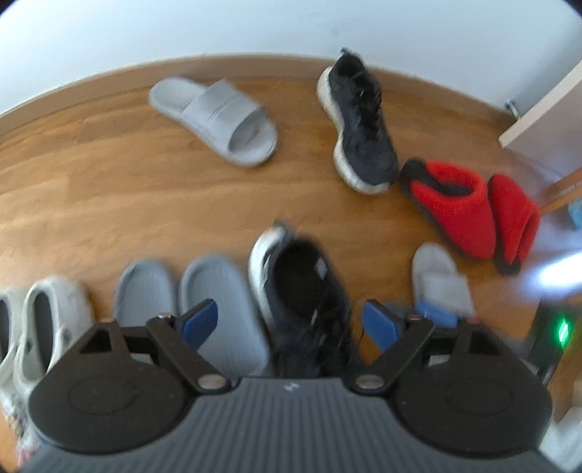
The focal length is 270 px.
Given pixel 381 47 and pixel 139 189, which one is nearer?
pixel 139 189

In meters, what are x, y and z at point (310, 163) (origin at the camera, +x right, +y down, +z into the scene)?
(0.023, -0.121, 0.405)

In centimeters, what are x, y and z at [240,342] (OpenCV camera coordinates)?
(-5.7, 10.5, 27.6)

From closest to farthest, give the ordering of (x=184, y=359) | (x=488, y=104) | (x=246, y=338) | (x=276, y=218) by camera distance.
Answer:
1. (x=184, y=359)
2. (x=246, y=338)
3. (x=276, y=218)
4. (x=488, y=104)

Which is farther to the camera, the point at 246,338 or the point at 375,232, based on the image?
the point at 375,232

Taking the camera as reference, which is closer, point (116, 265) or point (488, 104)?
point (116, 265)

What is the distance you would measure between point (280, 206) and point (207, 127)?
14.7cm

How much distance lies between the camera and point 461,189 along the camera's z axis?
39.8cm

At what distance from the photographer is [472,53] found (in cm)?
42.6

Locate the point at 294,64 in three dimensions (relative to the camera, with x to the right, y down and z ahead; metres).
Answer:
(-0.001, -0.333, 0.434)

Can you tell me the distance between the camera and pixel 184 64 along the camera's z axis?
386 mm

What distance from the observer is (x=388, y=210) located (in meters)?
0.413

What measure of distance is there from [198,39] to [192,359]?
0.509m

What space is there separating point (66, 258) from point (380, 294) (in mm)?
447

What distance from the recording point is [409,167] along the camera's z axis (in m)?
0.414

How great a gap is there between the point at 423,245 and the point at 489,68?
1.781 ft

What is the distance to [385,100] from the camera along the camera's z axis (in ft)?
1.666

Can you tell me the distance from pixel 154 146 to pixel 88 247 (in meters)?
0.177

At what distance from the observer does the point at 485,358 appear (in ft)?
0.206

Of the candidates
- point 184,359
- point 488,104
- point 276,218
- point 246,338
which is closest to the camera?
point 184,359

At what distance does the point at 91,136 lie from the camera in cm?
34.1

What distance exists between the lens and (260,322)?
0.942 feet

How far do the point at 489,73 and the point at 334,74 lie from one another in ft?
1.582
